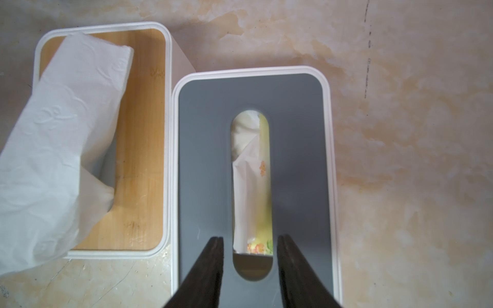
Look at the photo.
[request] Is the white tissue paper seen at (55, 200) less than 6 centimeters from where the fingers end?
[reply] no
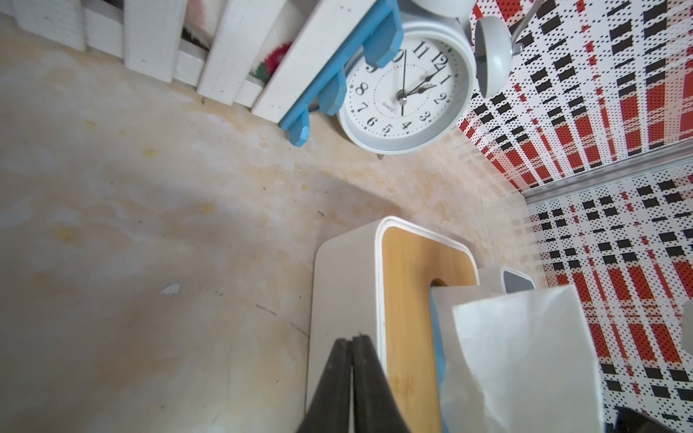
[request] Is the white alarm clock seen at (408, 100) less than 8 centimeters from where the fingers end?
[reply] no
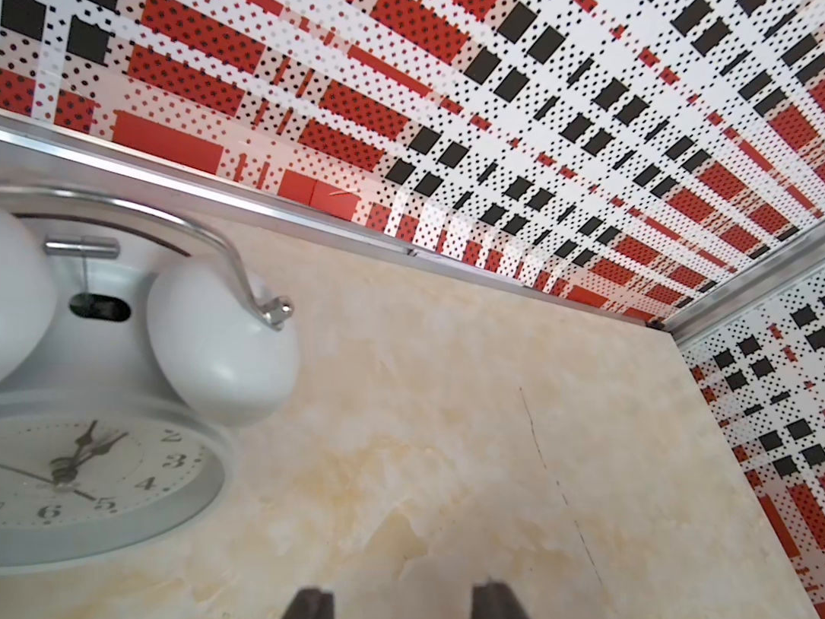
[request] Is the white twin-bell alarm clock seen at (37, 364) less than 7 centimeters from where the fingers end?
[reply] no
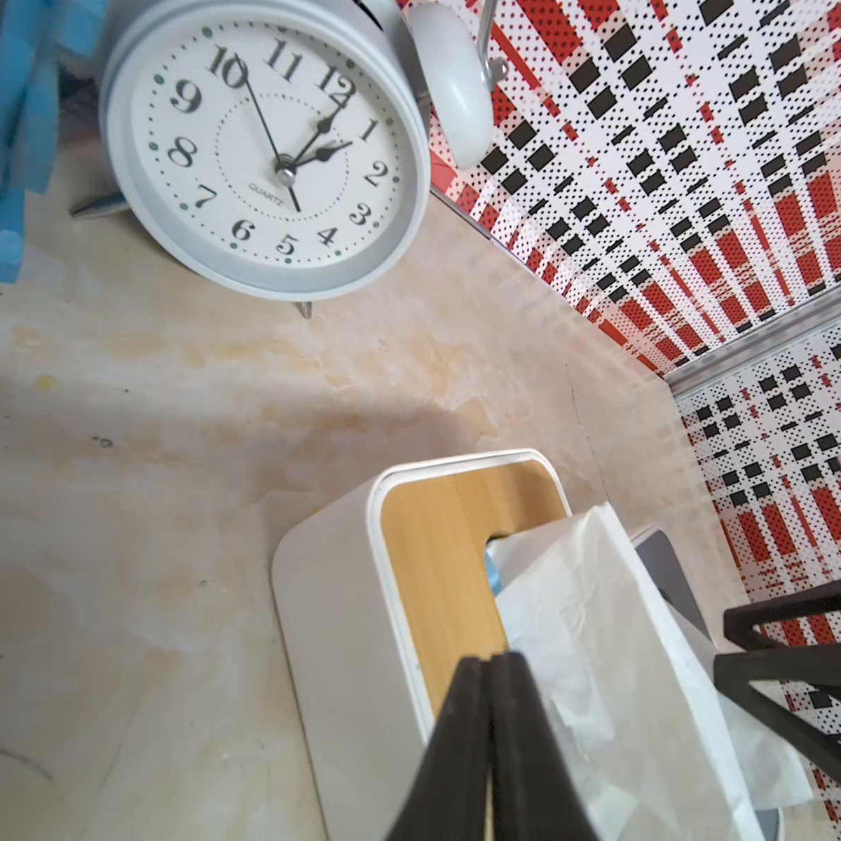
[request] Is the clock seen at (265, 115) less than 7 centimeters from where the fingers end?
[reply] no
